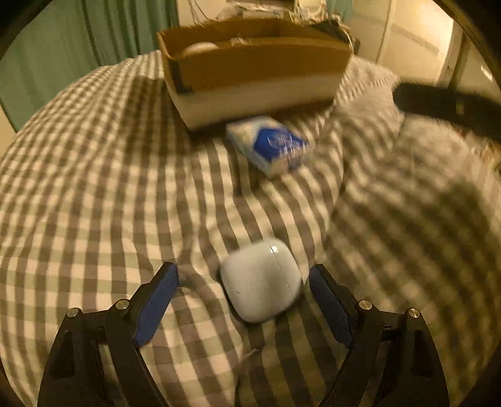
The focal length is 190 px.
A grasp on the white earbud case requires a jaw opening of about 46 millimeters.
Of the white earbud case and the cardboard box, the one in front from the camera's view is the white earbud case.
